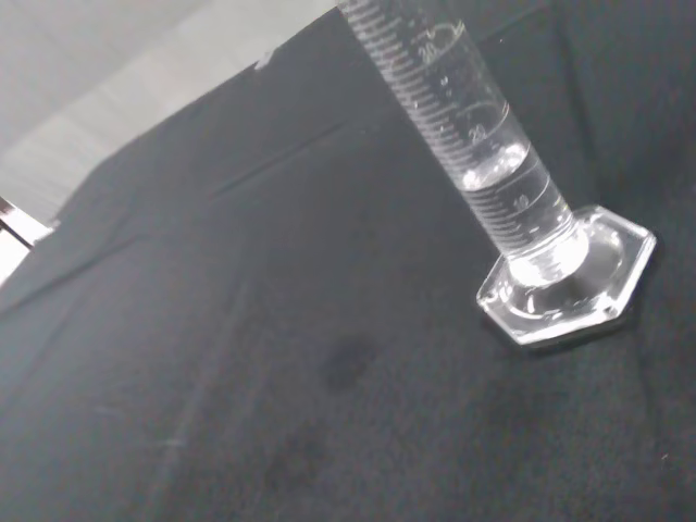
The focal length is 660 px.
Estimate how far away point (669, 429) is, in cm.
17.7
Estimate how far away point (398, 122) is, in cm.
42.3
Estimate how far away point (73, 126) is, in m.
1.993
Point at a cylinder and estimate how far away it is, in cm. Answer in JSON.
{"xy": [424, 53], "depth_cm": 18.2}
